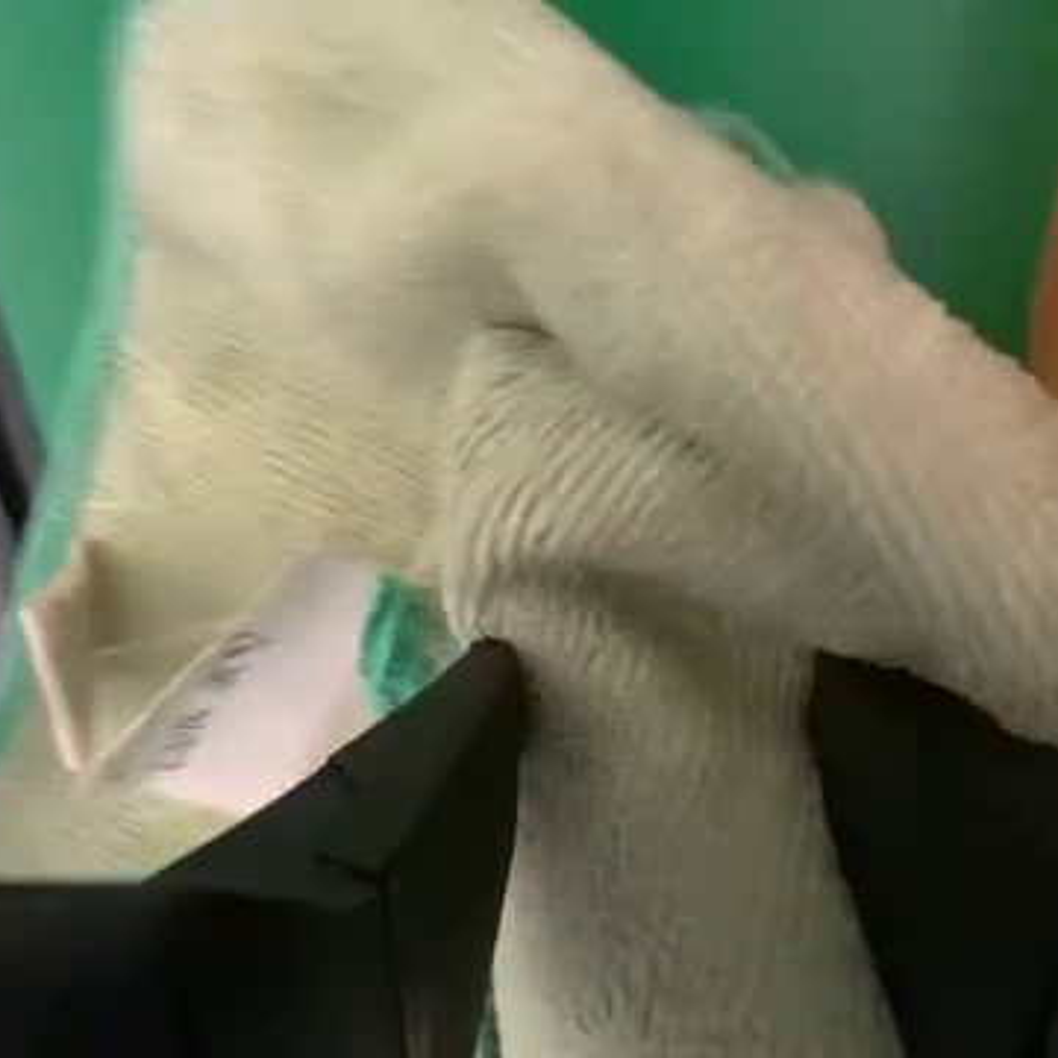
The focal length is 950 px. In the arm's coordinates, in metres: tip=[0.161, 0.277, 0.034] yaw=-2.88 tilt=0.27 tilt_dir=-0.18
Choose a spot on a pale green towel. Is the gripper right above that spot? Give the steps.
Pale green towel: at (618, 474)
Where the gripper would land: (676, 688)
Offset right in the picture ≈ -0.005 m
Offset up in the picture ≈ 0.026 m
Picture right, in the arm's axes = (cos(yaw), sin(yaw)) = (cos(-2.88), sin(-2.88)) = (-0.966, -0.259)
Picture up, in the arm's axes = (-sin(yaw), cos(yaw)) = (0.259, -0.966)
Move = offset right · picture right + offset up · picture up = -0.005 · (-0.966, -0.259) + 0.026 · (0.259, -0.966) = (0.012, -0.024) m
Target = tip + move = (0.161, 0.277) + (0.012, -0.024) = (0.173, 0.253) m
Length of the move = √(0.012² + (-0.024)²) = 0.027 m
Lined up (within 0.02 m)? 0.027 ≥ 0.02, so no
